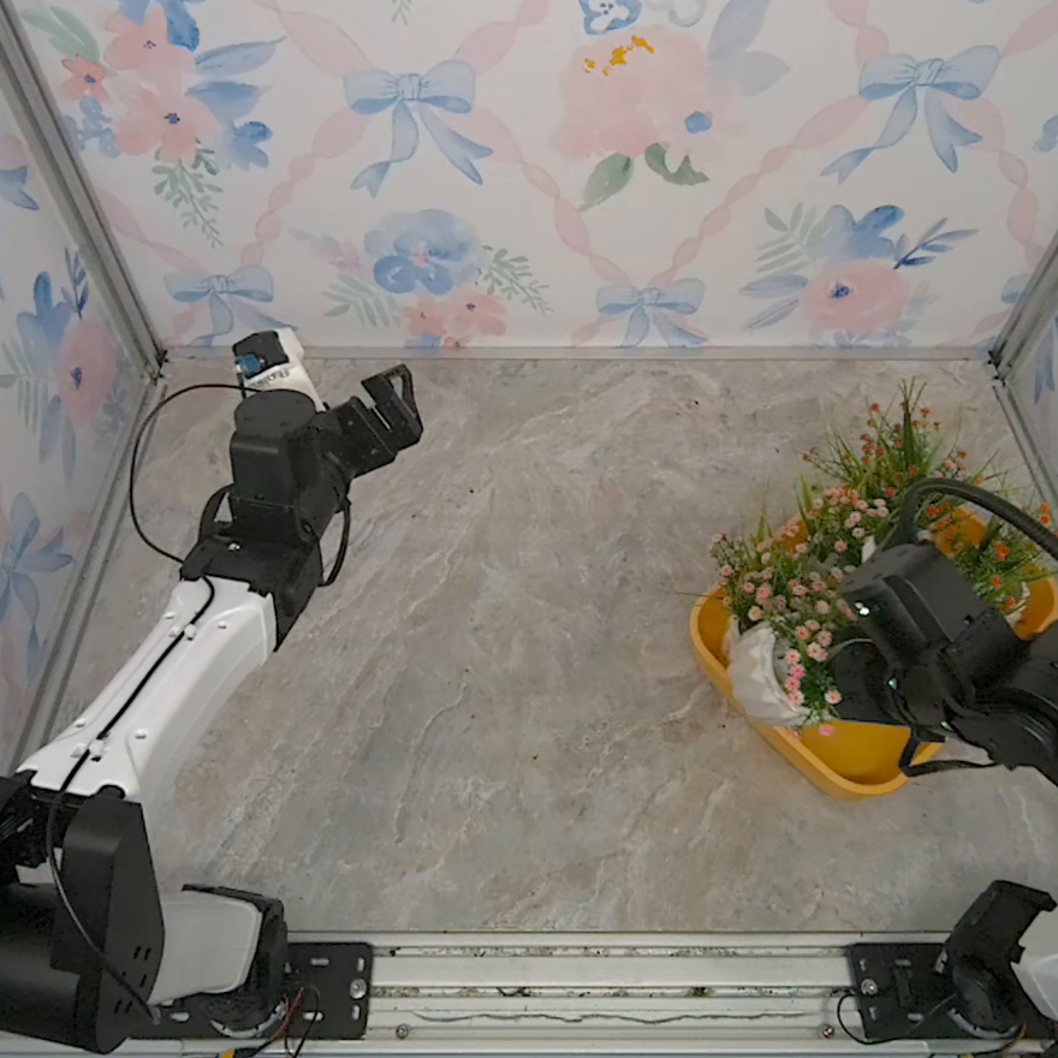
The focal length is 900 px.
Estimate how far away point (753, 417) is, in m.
1.161
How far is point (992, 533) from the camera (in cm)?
88.3
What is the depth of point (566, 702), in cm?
92.2
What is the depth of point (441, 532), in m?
1.047
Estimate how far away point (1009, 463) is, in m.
1.117
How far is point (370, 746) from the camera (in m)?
0.892
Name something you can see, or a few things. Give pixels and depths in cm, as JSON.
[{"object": "potted plant pink flowers", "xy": [806, 548], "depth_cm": 83.9}, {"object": "potted plant orange red flowers", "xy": [1008, 569], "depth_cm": 87.4}, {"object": "potted plant pink front", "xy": [777, 648], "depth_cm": 72.8}]
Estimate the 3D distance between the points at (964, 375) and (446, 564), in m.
0.743
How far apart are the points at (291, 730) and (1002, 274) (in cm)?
103.9
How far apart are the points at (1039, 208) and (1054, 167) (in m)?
0.057
